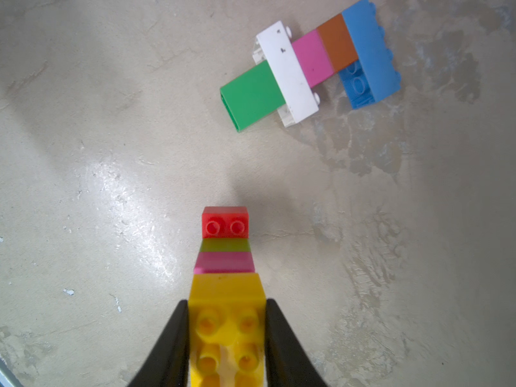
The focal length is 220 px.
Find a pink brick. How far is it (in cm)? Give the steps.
Location: (310, 51)
Endpoints: (300, 64), (326, 52)
Apparent size = sqrt((326 - 300)^2 + (64 - 52)^2) = 29 px
Physical size: about 2.0 cm
Distance = focal length * physical size / apparent size = 220 * 2.0 / 29 = 15.2 cm
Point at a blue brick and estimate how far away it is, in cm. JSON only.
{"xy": [379, 73], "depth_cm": 15.8}
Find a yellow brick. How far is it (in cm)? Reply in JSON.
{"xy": [226, 297], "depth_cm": 8.6}
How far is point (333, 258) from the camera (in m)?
0.217
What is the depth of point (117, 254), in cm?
21.6
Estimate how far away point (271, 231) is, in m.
0.212
